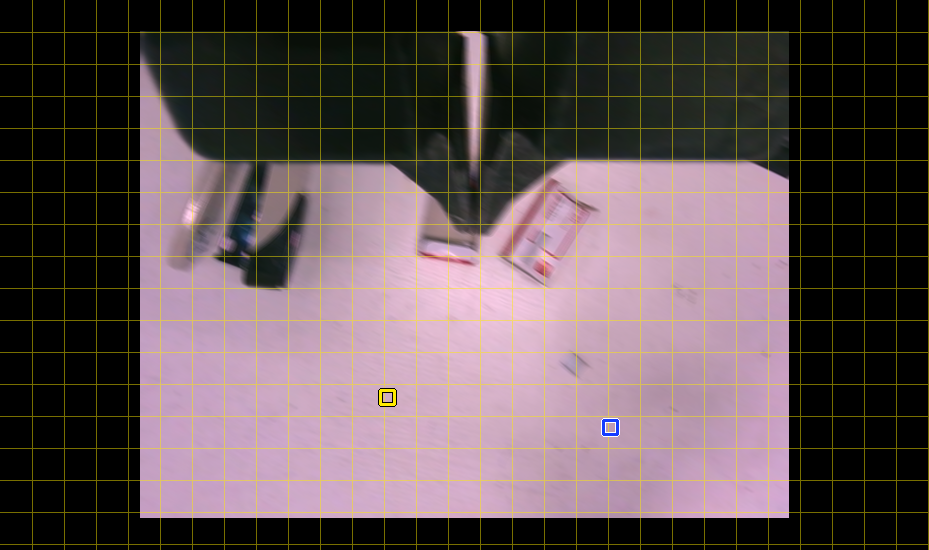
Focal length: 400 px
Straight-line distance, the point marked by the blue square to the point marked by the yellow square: 7 in.
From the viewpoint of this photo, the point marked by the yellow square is 12 in away.
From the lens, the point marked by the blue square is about 13 in away.
